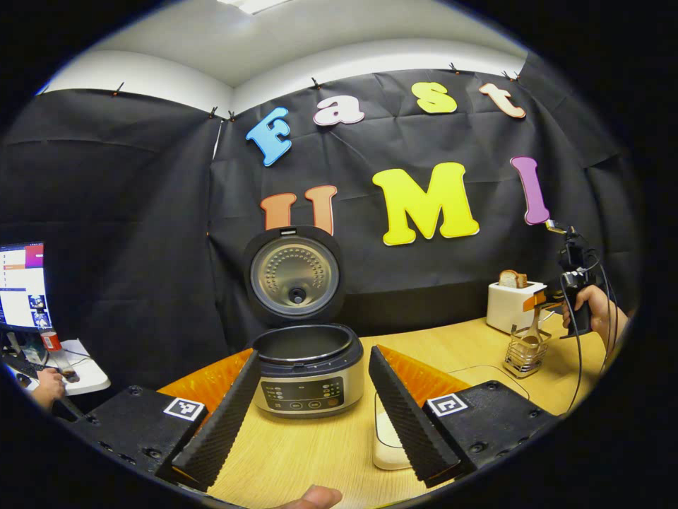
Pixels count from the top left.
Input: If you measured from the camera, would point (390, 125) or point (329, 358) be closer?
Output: Should be point (329, 358).
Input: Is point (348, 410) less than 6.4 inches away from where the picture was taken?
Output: No
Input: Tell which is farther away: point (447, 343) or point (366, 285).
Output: That would be point (366, 285).
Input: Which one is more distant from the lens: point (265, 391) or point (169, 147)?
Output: Point (169, 147) is the more distant one.
